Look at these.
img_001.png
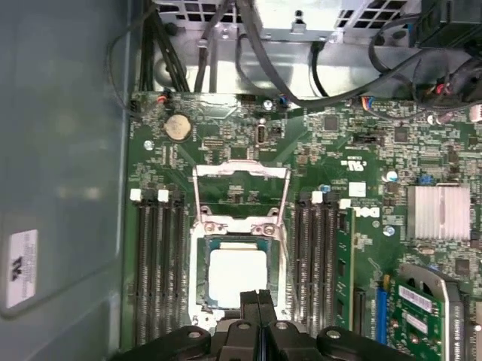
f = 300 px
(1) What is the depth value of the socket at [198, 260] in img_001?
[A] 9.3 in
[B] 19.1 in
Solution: A
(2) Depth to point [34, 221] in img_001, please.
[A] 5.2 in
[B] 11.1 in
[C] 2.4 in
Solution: A
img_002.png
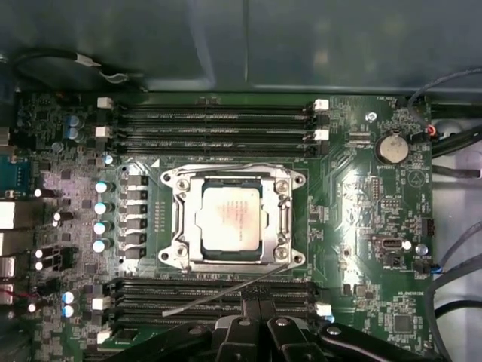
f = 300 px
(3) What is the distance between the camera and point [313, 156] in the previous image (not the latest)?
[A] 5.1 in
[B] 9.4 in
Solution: B
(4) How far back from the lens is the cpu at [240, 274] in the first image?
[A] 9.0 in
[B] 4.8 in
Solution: A
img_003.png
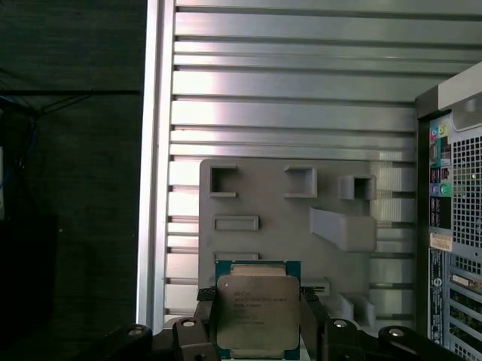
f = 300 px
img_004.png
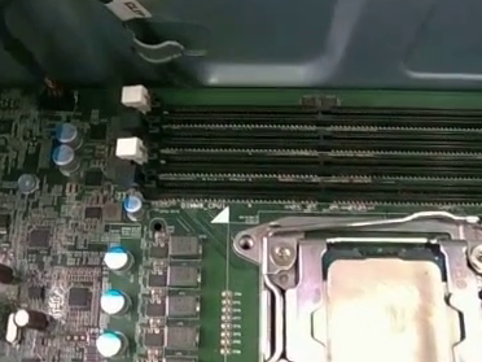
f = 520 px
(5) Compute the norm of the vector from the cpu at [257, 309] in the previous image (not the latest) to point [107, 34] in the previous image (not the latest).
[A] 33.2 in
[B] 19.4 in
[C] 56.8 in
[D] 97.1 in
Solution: C
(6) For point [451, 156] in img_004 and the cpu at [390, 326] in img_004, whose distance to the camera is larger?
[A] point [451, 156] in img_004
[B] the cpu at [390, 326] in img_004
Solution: A
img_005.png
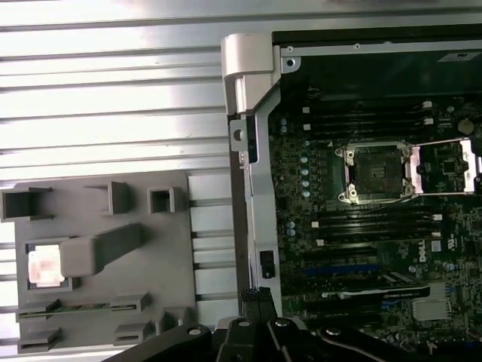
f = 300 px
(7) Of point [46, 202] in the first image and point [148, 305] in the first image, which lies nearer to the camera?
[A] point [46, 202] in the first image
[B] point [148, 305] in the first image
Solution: A
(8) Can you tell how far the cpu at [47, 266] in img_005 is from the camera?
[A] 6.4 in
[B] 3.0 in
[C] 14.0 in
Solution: C
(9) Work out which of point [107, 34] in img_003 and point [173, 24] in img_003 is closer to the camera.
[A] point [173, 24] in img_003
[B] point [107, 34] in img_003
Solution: A
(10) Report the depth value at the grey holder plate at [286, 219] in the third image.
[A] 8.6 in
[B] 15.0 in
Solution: B
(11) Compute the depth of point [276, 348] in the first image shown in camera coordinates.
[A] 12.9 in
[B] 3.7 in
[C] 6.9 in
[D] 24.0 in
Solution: B
